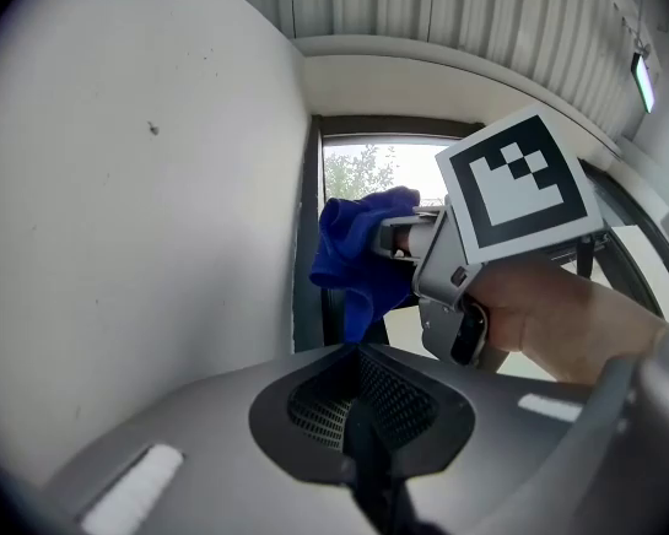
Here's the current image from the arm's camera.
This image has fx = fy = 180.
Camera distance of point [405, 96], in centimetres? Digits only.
66.4

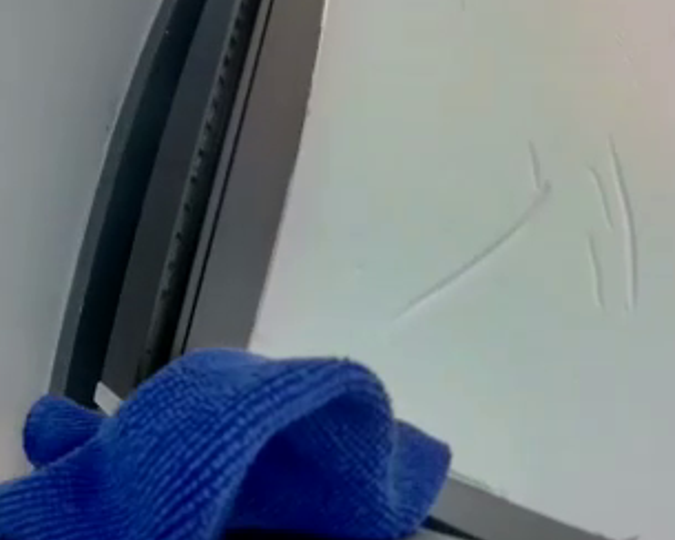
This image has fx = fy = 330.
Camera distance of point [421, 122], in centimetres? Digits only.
19.7

